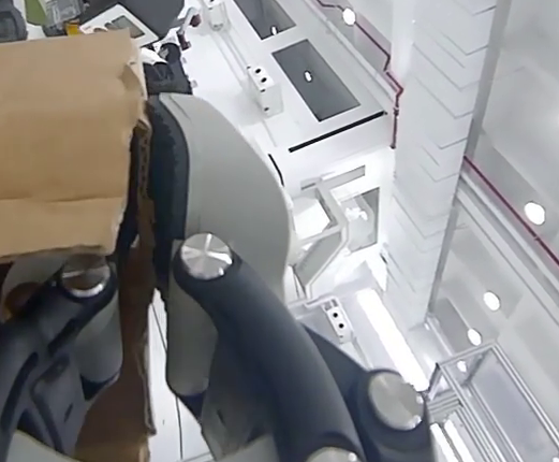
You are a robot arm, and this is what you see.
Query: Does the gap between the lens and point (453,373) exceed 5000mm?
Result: no
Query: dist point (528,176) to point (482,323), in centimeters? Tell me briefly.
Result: The 3D distance between point (528,176) and point (482,323) comes to 208.3cm.
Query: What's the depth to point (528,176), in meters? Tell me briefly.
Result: The range from the camera to point (528,176) is 5.034m.
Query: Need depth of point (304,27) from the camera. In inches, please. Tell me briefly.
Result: Point (304,27) is at a depth of 238.3in.
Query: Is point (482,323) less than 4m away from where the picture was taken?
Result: no
